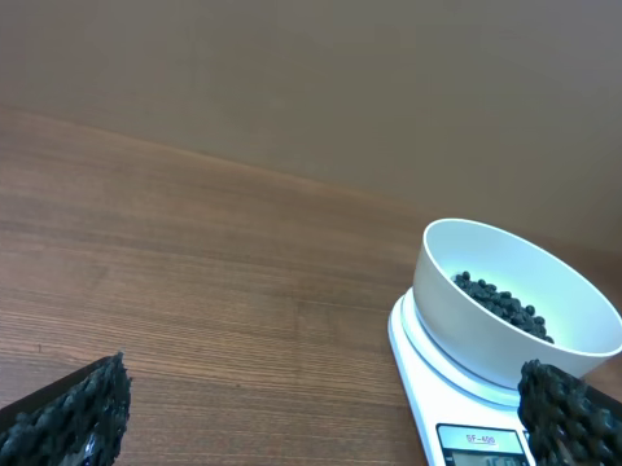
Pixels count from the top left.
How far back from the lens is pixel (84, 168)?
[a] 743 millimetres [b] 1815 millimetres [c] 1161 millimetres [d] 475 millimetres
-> [d]
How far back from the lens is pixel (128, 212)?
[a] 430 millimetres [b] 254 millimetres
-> [a]
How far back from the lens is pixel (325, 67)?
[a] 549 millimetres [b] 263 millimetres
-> [a]
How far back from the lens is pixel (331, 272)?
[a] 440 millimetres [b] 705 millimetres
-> [a]
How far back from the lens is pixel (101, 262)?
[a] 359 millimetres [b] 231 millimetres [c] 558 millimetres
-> [a]
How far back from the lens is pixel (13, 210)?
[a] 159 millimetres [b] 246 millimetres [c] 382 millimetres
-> [c]
